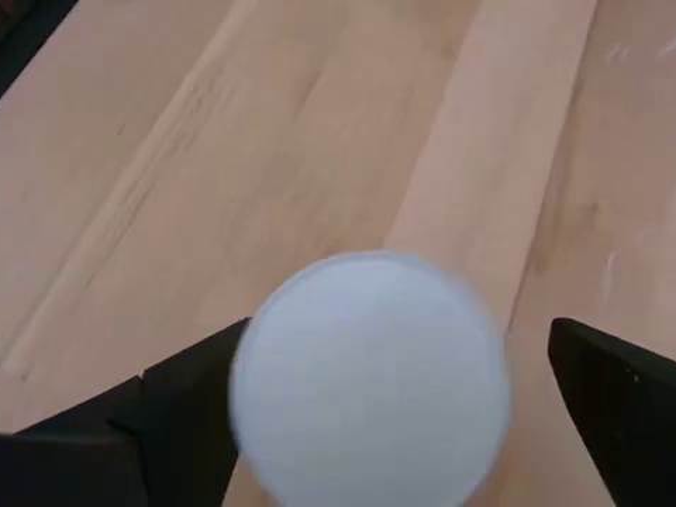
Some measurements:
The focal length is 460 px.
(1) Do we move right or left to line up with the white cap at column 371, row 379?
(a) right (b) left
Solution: (b)
